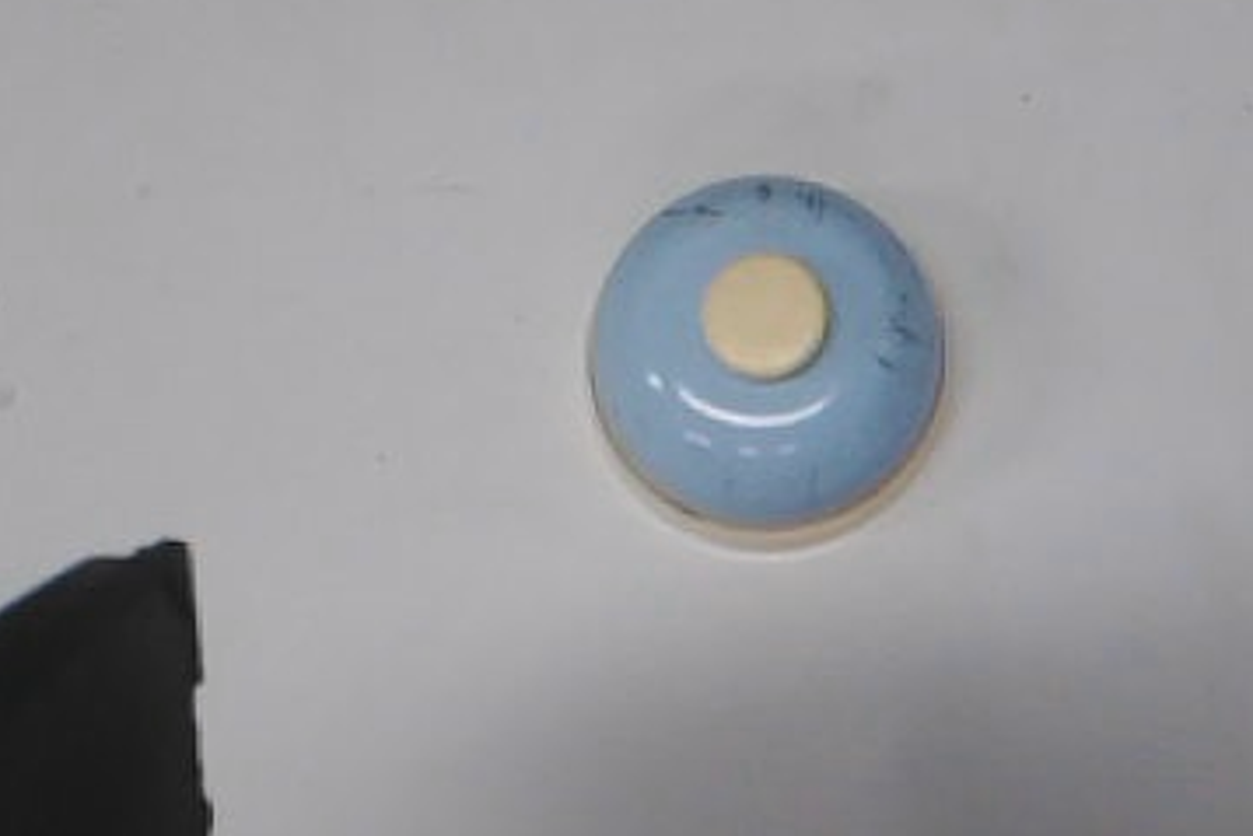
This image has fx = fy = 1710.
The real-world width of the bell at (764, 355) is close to 2.4in.
